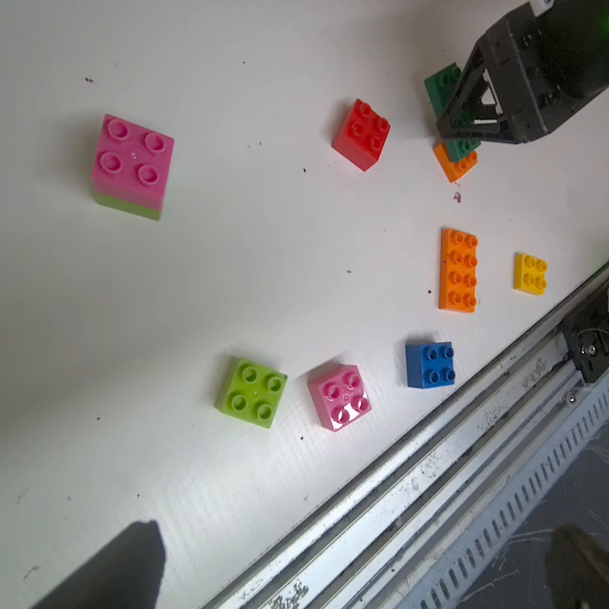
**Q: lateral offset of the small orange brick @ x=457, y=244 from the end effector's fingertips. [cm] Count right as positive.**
8.8

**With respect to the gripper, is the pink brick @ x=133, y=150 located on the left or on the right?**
left

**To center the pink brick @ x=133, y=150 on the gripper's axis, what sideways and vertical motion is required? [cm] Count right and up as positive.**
[-10.8, 6.9]

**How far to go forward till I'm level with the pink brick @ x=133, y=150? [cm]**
14.7

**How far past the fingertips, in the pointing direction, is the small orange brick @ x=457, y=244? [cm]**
25.8

